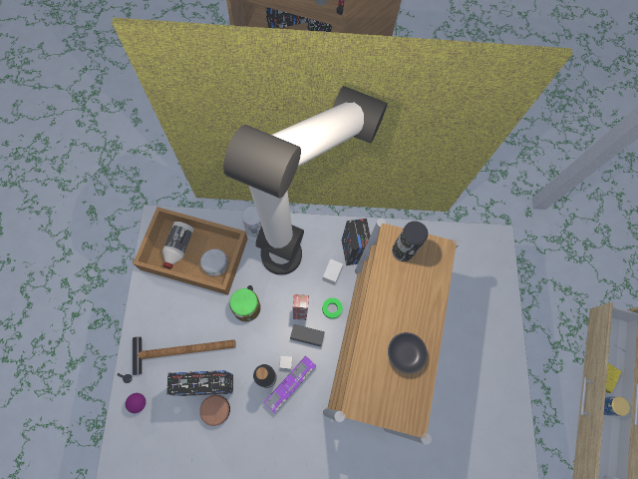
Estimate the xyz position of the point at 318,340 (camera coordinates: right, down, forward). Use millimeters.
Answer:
(-2, 308, 1436)

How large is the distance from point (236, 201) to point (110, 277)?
27.93 inches

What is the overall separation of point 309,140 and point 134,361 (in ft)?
2.99

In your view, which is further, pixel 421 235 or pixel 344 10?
pixel 344 10

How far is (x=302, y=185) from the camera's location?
222.1cm

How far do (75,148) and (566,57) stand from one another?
2.28m

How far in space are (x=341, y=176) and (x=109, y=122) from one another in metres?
1.34

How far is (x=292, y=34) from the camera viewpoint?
1320 millimetres

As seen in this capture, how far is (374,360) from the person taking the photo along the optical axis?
1034mm

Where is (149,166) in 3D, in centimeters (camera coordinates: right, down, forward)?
(-88.5, -38.2, 245.5)

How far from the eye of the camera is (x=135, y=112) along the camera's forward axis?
2556 millimetres

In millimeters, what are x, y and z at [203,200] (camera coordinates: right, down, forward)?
(-588, -201, 2408)

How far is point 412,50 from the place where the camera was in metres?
1.36

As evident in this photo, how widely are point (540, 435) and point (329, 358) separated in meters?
1.26

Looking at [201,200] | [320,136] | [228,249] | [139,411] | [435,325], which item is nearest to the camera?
[320,136]

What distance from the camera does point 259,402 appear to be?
1.42 m

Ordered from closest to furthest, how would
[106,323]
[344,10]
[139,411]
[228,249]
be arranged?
[139,411]
[228,249]
[344,10]
[106,323]

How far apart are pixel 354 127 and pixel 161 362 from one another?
3.024 ft

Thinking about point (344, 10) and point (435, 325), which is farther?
point (344, 10)

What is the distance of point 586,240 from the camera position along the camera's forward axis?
2.43 m

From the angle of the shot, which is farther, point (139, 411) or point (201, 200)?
point (201, 200)

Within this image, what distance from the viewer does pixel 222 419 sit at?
1363 millimetres

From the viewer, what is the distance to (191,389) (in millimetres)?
1241
